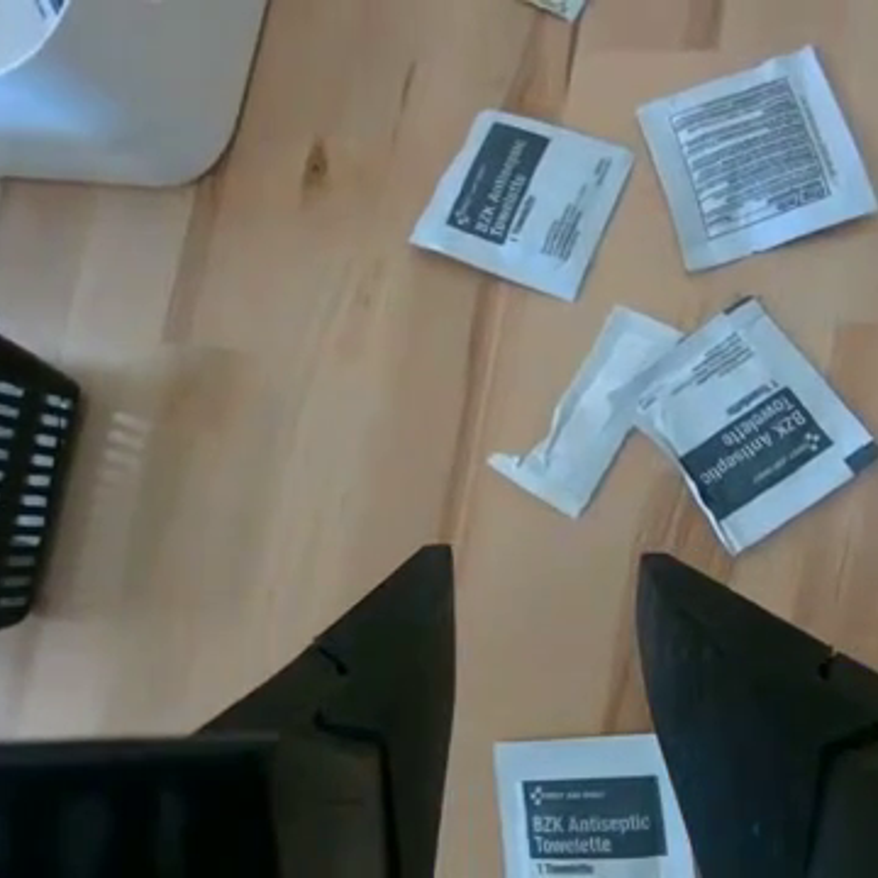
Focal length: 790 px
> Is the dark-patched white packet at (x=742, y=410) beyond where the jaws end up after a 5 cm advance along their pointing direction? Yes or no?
yes
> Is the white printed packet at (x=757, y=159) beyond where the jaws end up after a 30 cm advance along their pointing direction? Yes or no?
no
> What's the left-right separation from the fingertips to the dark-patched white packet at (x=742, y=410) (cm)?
6.1 to the right
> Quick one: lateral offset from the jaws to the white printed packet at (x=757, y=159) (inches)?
2.7 to the right
